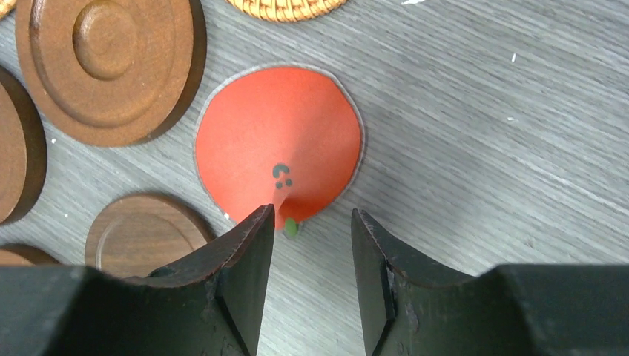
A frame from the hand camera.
(1) Tell me whether the spot at pixel [370, 242] is closer to the camera than the spot at pixel [519, 42].
Solution: Yes
(2) Which is at a greater distance from the camera, the spot at pixel [241, 173] or the spot at pixel [5, 179]?
Solution: spot at pixel [5, 179]
(3) Camera-to-spot at pixel [29, 78] range? I need it in m. Leave out the unit.
Solution: 0.175
(4) How far off is the spot at pixel [241, 173] from the spot at pixel [5, 179]? I need it in m. Leave out the unit.
Solution: 0.150
(5) What's the distance between the spot at pixel [29, 78] and the spot at pixel [519, 42]? I need it in m. Leave out the unit.
Solution: 0.246
(6) So how far away from us is the spot at pixel [348, 220] in this picture? I need it in m. Leave out the unit.
Solution: 0.155
(7) What distance separates the spot at pixel [175, 95] from the camera? I need it in m. Leave out the unit.
Solution: 0.156
